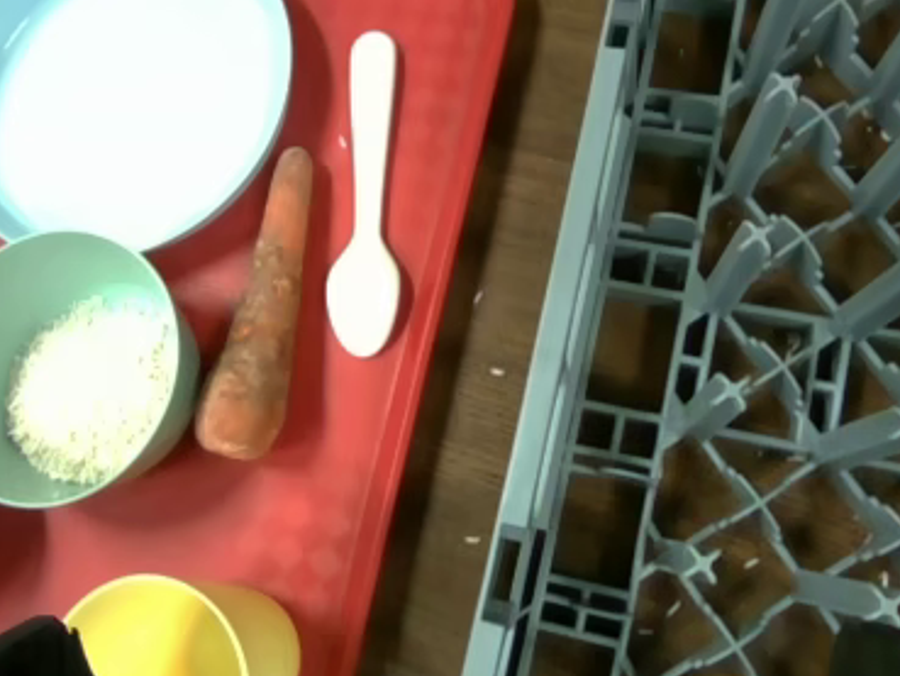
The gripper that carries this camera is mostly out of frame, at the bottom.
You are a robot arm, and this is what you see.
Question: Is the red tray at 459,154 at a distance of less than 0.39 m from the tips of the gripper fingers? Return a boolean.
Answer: True

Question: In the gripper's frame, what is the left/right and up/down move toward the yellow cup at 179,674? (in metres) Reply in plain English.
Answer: Aligning the claw with the yellow cup at 179,674 in gripper coordinates takes 0.108 m to the left and 0.168 m down.

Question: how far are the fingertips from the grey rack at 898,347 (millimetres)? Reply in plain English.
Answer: The grey rack at 898,347 lies roughly 289 mm from the fingertips.

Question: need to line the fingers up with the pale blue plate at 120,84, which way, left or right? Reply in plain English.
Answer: Compared with the jaws, the pale blue plate at 120,84 is off to the left.

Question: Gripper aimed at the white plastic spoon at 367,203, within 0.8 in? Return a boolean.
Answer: False

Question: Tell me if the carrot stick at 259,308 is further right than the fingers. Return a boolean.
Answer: False

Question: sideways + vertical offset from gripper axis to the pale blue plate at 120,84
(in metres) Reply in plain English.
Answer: To line the gripper up with the pale blue plate at 120,84 in its own frame, it should move 0.172 m to the left and 0.037 m up.

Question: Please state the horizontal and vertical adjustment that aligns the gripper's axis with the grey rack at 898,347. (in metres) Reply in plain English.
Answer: The alignment correction needed for the grey rack at 898,347 in the gripper frame is 0.178 m to the right and 0.052 m down.

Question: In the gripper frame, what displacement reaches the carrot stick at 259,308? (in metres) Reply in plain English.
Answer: Measured from the fingertips in the gripper's own frame, the carrot stick at 259,308 lies 0.084 m to the left, 0.047 m down and 0.249 m forward.

